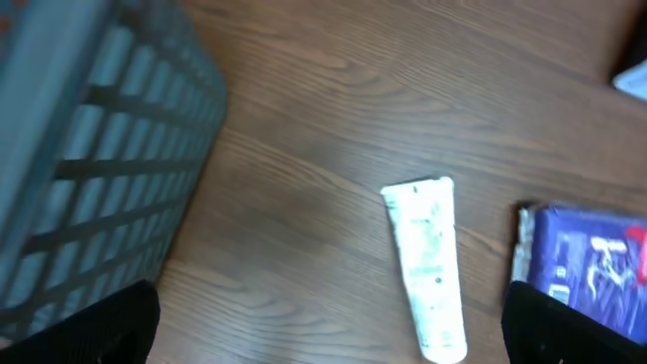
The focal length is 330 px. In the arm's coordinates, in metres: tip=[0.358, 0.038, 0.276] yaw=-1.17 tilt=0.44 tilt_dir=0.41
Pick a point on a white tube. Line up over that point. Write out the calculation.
White tube: at (419, 200)
Where the gripper would land: (324, 209)
Gap right in the picture ≈ 0.102 m
Gap up in the picture ≈ 0.012 m
Picture right, in the arm's axes = (cos(yaw), sin(yaw)) = (cos(-1.17), sin(-1.17)) = (0.390, -0.921)
Picture up, in the arm's axes = (-sin(yaw), cos(yaw)) = (0.921, 0.390)
Move = gap right × picture right + gap up × picture up = 0.102 × (0.390, -0.921) + 0.012 × (0.921, 0.390) = (0.051, -0.089) m
Goal = tip + move = (0.358, 0.038) + (0.051, -0.089) = (0.409, -0.051) m
Length of the move = √(0.051² + (-0.089)²) = 0.103 m
Already lined up (within 0.02 m)? 0.103 ≥ 0.02, so no
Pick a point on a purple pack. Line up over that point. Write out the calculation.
Purple pack: at (580, 251)
Where the gripper would land: (324, 209)
Gap right in the picture ≈ 0.252 m
Gap up in the picture ≈ -0.033 m
Picture right, in the arm's axes = (cos(yaw), sin(yaw)) = (cos(-1.17), sin(-1.17)) = (0.390, -0.921)
Picture up, in the arm's axes = (-sin(yaw), cos(yaw)) = (0.921, 0.390)
Move = gap right × picture right + gap up × picture up = 0.252 × (0.390, -0.921) + (-0.033) × (0.921, 0.390) = (0.068, -0.245) m
Goal = tip + move = (0.358, 0.038) + (0.068, -0.245) = (0.426, -0.207) m
Length of the move = √(0.068² + (-0.245)²) = 0.254 m
Already lined up (within 0.02 m)? 0.254 ≥ 0.02, so no
